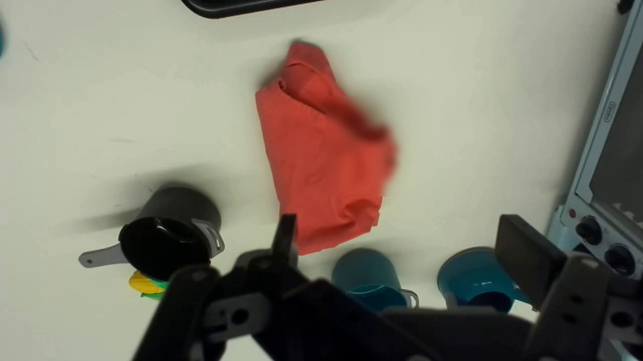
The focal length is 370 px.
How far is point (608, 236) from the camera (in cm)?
45.8
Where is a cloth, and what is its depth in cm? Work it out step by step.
Pixel: (321, 165)
Opposite edges: (307, 42), (351, 239)
Span in the image = √((351 - 307)² + (239 - 42)²) = 202 px
Real span ≈ 24.4 cm
Distance from the camera = focal length · real span / span in the image = 370 · 24.4 / 202 = 44.7 cm
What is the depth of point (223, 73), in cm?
44.5
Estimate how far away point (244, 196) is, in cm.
53.8
